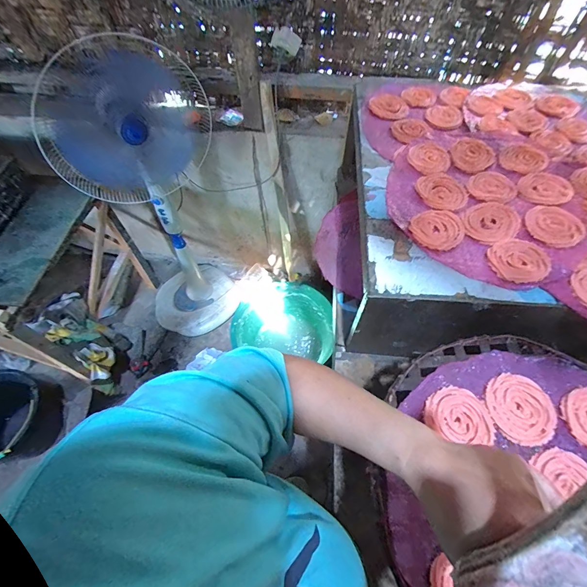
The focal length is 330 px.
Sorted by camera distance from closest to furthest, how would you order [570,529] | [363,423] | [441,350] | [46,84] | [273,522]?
1. [570,529]
2. [273,522]
3. [363,423]
4. [441,350]
5. [46,84]

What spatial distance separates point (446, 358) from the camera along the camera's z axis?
0.46 m

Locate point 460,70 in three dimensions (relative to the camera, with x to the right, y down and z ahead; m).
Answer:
(0.484, -0.647, 0.944)

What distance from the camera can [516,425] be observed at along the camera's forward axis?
414 mm

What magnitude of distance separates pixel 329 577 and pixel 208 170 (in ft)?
3.86

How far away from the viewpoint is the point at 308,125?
106.8cm

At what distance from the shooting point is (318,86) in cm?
102.0

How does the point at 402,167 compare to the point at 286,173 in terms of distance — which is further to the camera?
the point at 286,173

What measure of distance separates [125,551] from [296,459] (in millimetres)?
1229

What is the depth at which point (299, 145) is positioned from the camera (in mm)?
1083

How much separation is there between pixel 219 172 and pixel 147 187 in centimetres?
28.0

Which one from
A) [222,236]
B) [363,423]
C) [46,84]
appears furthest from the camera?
[222,236]

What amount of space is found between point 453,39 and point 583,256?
0.76m

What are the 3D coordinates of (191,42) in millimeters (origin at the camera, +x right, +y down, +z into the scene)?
(-287, -710, 915)

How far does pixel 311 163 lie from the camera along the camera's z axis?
113.5 centimetres

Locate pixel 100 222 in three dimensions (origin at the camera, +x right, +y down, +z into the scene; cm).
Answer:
(-72.2, -26.8, 121.8)

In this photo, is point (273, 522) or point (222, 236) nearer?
point (273, 522)

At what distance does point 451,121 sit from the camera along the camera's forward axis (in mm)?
692

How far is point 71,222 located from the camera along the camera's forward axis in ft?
3.31

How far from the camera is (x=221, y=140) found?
3.513 feet

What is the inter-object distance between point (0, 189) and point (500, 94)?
139.6cm

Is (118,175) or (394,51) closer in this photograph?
(394,51)

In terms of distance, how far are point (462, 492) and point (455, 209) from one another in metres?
0.47
